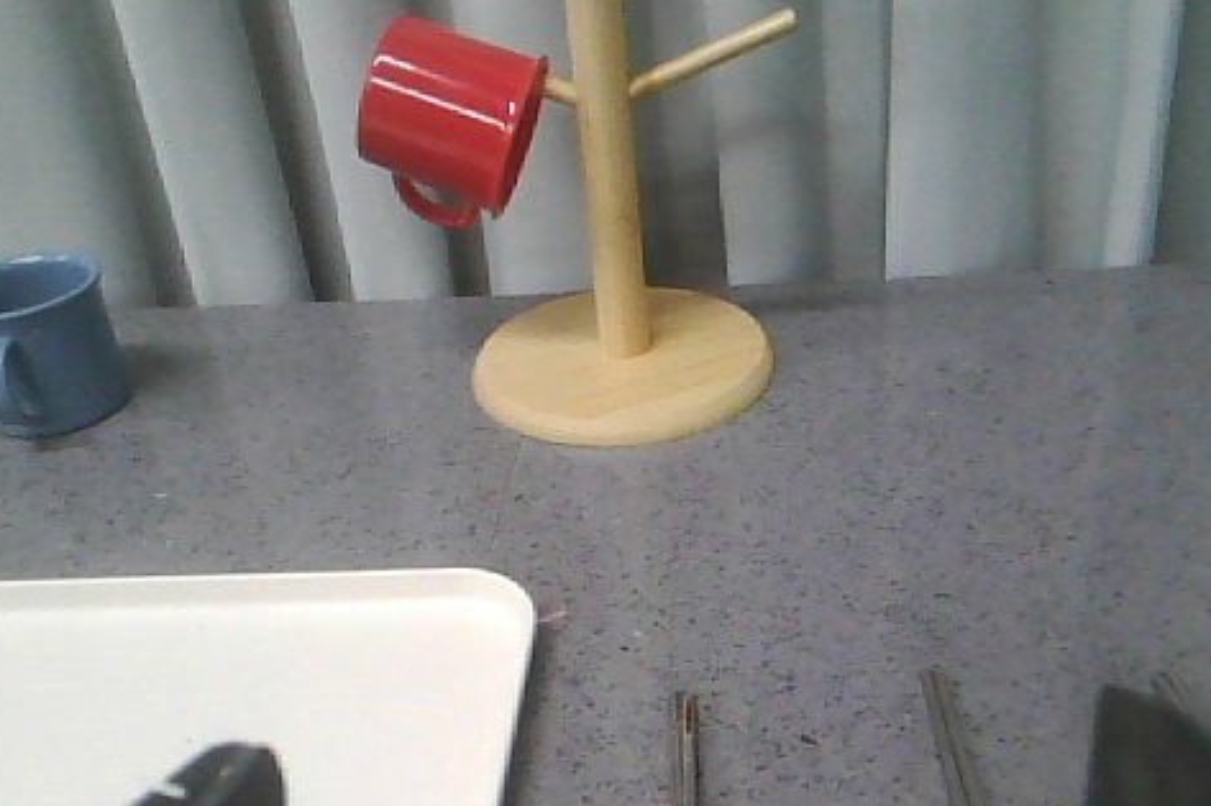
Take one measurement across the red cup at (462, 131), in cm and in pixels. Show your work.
Actual size ≈ 7.1 cm
Edges: (363, 100), (526, 151)
Size in the image = sqrt((526 - 363)^2 + (151 - 100)^2) = 171 px
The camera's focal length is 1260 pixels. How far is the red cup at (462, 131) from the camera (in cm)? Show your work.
Depth = focal length * actual size / size in the image = 1260 * 7.1 / 171 = 52.3 cm
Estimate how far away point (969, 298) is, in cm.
67.7
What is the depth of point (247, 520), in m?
0.538
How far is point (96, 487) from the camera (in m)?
0.566
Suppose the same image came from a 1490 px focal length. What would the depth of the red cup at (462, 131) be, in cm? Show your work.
Depth = focal length * actual size / size in the image = 1490 * 7.1 / 171 = 61.9 cm
